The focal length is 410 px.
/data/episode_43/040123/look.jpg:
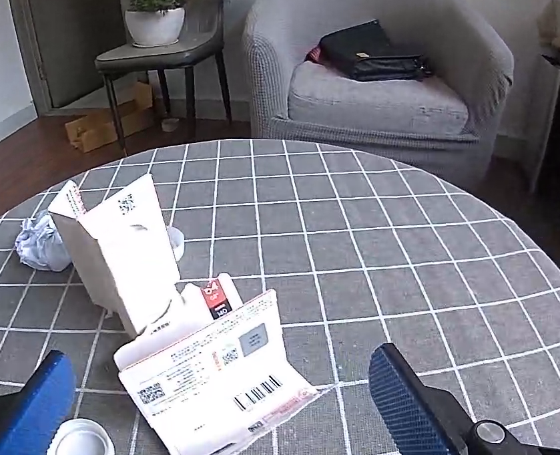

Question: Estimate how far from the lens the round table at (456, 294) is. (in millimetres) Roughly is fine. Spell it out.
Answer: Two hundred thirty-five millimetres.

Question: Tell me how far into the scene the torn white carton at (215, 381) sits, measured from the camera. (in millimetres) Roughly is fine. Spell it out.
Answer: One hundred seventy-six millimetres.

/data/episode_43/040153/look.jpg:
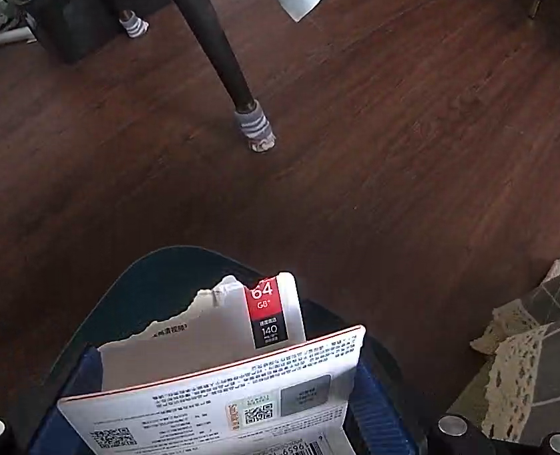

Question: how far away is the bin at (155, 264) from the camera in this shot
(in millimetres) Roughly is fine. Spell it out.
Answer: Two hundred eighty-three millimetres.

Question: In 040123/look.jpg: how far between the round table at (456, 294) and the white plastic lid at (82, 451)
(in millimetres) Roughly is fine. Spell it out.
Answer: Two hundred twenty-three millimetres.

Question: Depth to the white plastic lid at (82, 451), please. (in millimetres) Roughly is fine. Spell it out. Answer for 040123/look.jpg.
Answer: One hundred fifty-one millimetres.

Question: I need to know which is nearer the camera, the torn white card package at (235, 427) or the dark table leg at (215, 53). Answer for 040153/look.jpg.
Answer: The torn white card package.

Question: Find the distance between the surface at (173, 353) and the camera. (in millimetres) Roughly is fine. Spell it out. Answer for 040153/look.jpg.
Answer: One hundred twenty-six millimetres.

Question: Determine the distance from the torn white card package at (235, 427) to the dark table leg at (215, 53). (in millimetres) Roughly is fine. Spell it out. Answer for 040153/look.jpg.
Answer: Five hundred fourteen millimetres.

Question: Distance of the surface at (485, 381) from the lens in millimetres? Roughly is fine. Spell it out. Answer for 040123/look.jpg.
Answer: One hundred eighty-four millimetres.

